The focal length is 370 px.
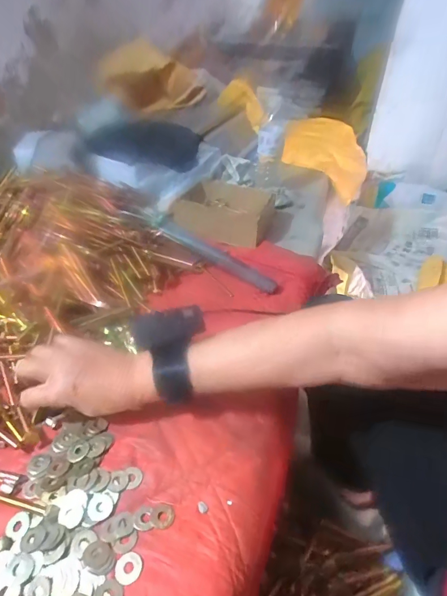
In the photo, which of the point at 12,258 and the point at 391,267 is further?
the point at 391,267

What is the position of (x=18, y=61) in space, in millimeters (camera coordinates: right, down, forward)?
(-611, -705, 1088)

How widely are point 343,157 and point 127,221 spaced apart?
0.839 m

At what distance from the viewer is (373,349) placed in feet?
0.972

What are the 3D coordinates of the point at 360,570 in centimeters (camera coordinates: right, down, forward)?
(22.8, 45.6, 61.1)

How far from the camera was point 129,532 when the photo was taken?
0.320 metres

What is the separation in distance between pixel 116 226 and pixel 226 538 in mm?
475

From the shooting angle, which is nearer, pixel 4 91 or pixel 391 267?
pixel 4 91

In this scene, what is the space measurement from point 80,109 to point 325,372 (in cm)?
150.4

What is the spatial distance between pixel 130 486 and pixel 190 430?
0.080 meters

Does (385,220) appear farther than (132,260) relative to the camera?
Yes

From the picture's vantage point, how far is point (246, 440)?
1.286 feet

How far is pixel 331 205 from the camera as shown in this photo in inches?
46.85

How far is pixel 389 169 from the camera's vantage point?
184.6cm

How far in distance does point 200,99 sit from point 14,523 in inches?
50.22

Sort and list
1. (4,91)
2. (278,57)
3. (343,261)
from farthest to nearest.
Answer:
(278,57) → (343,261) → (4,91)

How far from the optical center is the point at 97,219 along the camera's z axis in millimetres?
603

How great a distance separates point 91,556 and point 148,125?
77.9 centimetres

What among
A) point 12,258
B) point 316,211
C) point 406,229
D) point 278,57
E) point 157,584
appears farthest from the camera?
point 278,57

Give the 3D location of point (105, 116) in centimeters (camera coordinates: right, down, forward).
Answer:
(-47.1, -72.3, 145.7)

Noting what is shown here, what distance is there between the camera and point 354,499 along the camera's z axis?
0.684 metres

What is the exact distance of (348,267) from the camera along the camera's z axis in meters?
1.369

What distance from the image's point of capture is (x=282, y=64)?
6.534 feet
